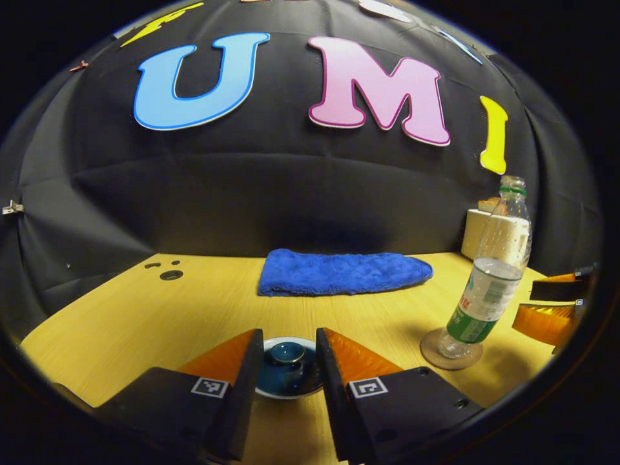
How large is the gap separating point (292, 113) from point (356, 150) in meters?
0.15

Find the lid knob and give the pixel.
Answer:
[287,352]

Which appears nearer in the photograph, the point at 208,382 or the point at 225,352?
the point at 208,382

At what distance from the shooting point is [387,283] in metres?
0.34

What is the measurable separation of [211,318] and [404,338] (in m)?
0.27

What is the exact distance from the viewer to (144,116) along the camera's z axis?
263 mm

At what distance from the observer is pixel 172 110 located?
0.28m

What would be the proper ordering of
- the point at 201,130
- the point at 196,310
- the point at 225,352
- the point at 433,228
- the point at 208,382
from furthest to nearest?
the point at 433,228
the point at 201,130
the point at 196,310
the point at 225,352
the point at 208,382

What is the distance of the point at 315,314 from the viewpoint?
10.85 inches

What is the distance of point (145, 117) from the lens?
0.27 metres

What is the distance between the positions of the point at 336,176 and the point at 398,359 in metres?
0.36

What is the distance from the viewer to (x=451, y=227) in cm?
48.5

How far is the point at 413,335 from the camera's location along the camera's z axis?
219 mm

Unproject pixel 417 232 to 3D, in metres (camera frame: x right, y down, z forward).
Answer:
(0.276, 0.000, 0.478)

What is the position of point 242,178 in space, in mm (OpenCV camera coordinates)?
(-130, -121, 377)

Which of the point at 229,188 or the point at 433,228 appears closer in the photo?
the point at 229,188

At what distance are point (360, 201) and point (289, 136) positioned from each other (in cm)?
20.4

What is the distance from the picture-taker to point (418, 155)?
386 mm
